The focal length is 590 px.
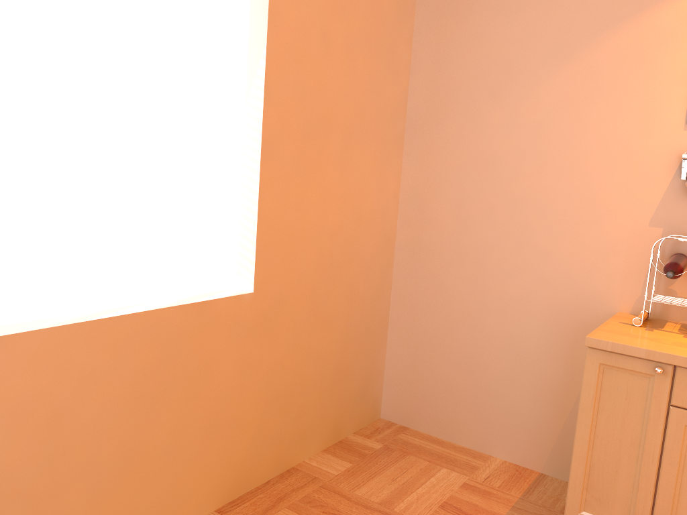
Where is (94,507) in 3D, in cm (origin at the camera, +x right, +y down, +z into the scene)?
(-83, 83, 197)

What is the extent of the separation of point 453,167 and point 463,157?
0.24 ft

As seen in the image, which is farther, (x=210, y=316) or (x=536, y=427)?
(x=536, y=427)

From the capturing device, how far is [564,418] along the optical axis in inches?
114

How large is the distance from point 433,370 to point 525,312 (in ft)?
2.07

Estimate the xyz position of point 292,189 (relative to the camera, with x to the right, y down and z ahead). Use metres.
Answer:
(-0.22, -0.29, 2.57)

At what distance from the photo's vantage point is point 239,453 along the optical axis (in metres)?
2.53

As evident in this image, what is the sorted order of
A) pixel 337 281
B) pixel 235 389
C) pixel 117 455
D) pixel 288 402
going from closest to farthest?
pixel 117 455
pixel 235 389
pixel 288 402
pixel 337 281

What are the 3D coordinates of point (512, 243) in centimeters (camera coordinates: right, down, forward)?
(85, -7, 298)

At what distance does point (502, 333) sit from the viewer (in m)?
3.04

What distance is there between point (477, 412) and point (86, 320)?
6.85 ft

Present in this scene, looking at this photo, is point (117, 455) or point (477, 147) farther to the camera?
point (477, 147)

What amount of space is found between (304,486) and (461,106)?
2021 mm

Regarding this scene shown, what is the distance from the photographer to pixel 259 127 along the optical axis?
7.79ft

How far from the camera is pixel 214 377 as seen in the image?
2.34 meters

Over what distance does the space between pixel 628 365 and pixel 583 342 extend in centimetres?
67

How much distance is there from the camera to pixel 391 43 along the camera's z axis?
305 centimetres

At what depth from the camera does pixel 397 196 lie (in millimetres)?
3317

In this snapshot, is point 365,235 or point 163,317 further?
point 365,235

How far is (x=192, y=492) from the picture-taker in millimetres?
2331

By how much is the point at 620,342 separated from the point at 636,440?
362mm

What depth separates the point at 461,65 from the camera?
3.07 meters

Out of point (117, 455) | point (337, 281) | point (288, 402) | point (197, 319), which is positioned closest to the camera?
point (117, 455)
